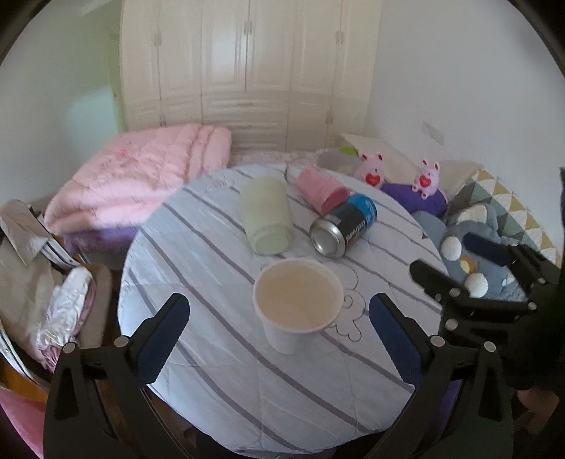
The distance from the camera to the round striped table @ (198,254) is 30.1 centimetres.
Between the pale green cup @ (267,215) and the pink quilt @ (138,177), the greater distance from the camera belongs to the pink quilt.
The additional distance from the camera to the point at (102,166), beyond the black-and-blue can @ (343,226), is 56.0 centimetres.
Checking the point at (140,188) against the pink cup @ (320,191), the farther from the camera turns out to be the point at (140,188).
